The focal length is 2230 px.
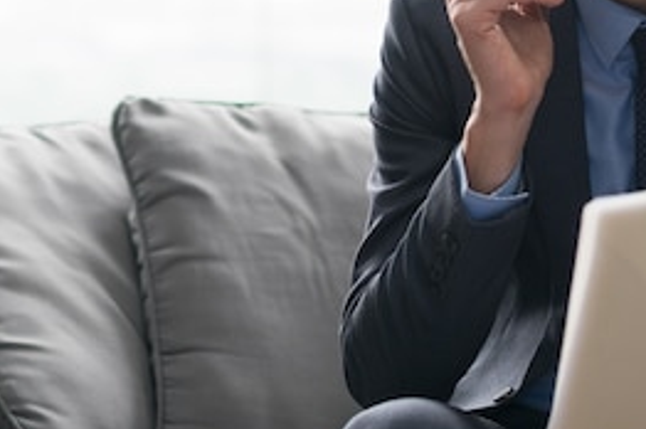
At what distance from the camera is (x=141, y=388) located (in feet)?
9.42

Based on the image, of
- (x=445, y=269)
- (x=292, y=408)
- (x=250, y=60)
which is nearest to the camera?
(x=445, y=269)

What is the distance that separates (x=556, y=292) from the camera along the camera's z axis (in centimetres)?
232

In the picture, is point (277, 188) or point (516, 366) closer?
point (516, 366)

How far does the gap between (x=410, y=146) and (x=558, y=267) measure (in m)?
0.21

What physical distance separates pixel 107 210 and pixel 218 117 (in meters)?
0.20

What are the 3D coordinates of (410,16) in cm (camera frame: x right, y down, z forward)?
(9, -21, 240)

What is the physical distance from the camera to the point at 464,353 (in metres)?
2.28

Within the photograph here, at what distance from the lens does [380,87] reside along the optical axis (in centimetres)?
242

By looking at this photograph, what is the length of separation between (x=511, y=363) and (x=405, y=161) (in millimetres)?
247

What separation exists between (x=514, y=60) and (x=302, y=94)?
11.0 feet

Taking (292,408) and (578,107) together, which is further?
(292,408)

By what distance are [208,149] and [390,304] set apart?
78 cm

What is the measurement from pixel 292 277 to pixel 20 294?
35 centimetres

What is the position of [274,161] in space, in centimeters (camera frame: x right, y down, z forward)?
(-6, -7, 301)

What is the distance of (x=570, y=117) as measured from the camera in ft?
7.55

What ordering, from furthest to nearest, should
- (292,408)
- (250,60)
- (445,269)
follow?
(250,60) → (292,408) → (445,269)

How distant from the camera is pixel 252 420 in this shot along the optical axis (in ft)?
9.19

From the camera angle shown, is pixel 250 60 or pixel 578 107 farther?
pixel 250 60

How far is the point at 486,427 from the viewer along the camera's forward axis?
221 centimetres

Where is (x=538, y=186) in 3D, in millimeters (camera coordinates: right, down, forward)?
(223, -29, 2299)

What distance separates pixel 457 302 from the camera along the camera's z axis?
7.24 ft

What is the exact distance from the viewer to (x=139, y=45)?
5.99 m
